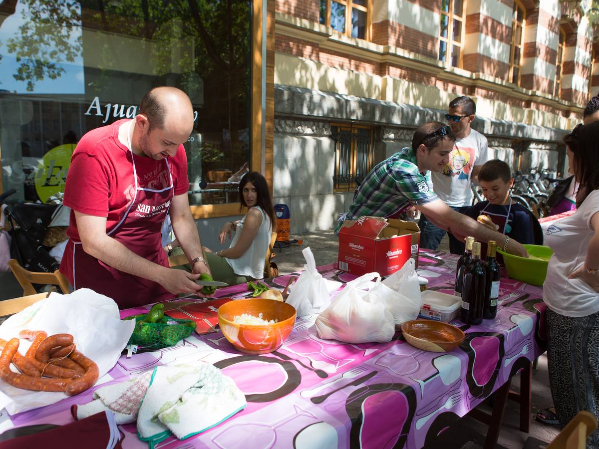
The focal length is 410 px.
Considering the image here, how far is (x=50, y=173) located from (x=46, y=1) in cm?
205

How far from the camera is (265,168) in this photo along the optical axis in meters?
6.18

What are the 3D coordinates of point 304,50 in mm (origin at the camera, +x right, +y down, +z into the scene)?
(109, -3667, 8658)

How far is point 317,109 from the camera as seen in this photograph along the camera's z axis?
26.8ft

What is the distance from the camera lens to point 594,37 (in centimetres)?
2036

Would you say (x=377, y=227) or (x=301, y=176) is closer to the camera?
(x=377, y=227)

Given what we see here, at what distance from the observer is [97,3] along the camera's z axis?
17.4 ft

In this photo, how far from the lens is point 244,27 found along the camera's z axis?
581 centimetres

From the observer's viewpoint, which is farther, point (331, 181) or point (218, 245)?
point (331, 181)

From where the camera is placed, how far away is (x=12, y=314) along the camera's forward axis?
77.7 inches

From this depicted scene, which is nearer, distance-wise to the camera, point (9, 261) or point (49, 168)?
point (9, 261)

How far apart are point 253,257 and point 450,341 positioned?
2.26 m

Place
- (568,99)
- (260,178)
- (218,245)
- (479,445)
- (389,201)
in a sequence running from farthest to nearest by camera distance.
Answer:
(568,99)
(218,245)
(260,178)
(389,201)
(479,445)

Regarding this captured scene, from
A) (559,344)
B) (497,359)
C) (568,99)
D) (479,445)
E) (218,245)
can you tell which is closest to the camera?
(497,359)

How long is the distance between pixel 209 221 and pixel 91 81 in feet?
7.72

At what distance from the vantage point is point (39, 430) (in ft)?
3.52

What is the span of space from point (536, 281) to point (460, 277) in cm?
77

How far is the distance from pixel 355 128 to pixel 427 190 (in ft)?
23.6

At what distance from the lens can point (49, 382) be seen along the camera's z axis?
47.9 inches

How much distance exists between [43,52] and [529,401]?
595cm

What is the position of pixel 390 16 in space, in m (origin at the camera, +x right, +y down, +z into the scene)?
(2.18, -4.98, 9.87)

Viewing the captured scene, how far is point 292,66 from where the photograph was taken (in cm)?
833

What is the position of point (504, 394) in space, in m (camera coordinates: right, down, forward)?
(1.11, 0.92, 2.24)
